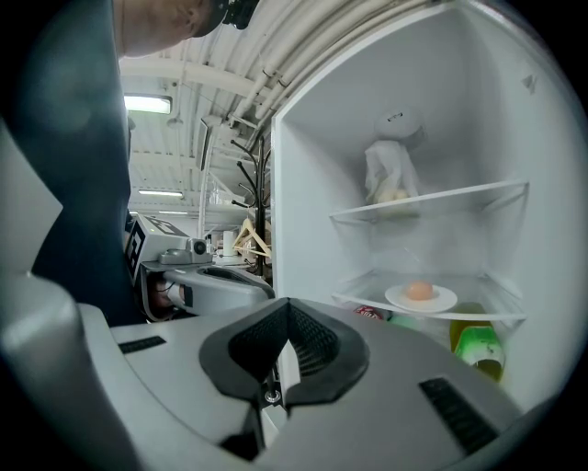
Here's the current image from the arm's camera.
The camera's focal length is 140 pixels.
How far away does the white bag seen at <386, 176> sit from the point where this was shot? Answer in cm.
31.5 cm
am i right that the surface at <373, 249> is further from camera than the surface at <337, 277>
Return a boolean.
true
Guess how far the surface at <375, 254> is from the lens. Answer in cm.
50.2 cm
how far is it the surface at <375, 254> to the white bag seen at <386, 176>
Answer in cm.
31.1 cm
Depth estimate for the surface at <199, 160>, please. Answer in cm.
229.0 cm
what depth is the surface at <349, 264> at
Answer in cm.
39.2 cm
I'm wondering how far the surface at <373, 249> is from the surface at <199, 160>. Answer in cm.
322.8 cm
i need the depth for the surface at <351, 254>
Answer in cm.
40.1 cm
